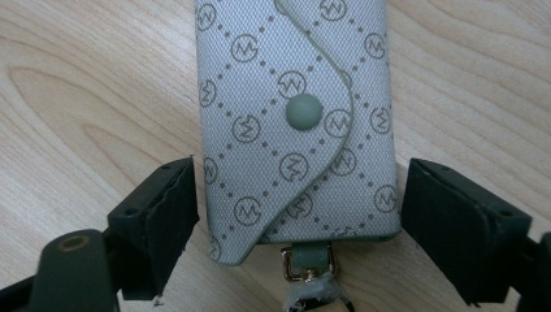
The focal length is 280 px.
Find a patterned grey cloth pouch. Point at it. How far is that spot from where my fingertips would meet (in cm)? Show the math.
Where the fingertips would meet: pixel (297, 172), depth ≈ 11.2 cm
Patterned grey cloth pouch: pixel (299, 147), depth ≈ 8.1 cm
Forward = object depth - fingertip depth = 8.1 - 11.2 = -3.1 cm
Right of the fingertips ≈ -0.2 cm
Down from the fingertips ≈ -0.9 cm
Straight-line distance = √(forward² + right² + down²) = √((-3.1)² + (-0.2)² + (-0.9)²) = 3.2 cm
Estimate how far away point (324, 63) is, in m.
0.081
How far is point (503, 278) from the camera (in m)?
0.061
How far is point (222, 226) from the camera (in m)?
0.085
